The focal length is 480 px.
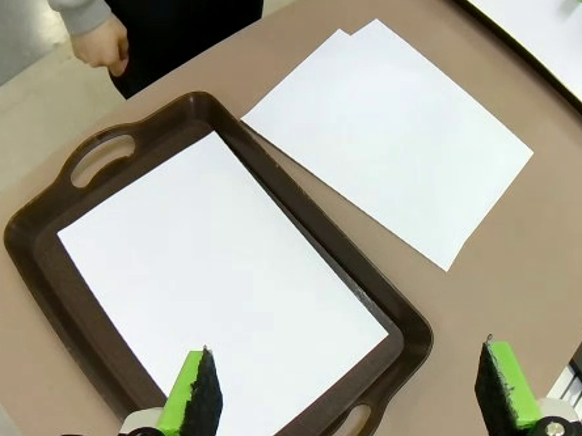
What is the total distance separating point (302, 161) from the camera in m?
0.538

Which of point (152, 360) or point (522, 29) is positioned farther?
point (522, 29)

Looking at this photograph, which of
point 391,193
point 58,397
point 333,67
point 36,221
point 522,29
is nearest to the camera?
point 58,397

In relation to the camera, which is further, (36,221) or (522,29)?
(522,29)

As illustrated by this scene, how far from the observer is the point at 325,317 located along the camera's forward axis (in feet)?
1.544

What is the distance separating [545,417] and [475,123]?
558 mm

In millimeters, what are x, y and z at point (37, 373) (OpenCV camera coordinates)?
(-263, 159, 421)

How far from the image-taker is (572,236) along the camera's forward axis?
54.6 cm

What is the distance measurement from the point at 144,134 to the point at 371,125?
0.271m

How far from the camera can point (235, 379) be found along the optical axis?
43.8 cm

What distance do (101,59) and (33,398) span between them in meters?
0.464

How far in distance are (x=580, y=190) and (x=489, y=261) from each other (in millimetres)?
201

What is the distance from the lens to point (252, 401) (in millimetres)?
431

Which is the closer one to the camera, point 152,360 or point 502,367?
point 502,367

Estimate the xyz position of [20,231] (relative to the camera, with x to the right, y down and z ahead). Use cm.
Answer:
(-29.1, 1.5, 45.2)

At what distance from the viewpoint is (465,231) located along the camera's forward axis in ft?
1.739

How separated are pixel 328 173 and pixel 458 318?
220mm

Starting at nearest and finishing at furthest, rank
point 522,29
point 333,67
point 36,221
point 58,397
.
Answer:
1. point 58,397
2. point 36,221
3. point 333,67
4. point 522,29

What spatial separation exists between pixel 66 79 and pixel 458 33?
1450 mm

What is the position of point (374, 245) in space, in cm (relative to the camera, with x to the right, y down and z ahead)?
(9.1, 3.0, 51.1)

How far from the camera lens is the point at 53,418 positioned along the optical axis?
40.7 cm

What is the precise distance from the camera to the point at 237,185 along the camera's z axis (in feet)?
1.681

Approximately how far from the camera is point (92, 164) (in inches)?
19.91
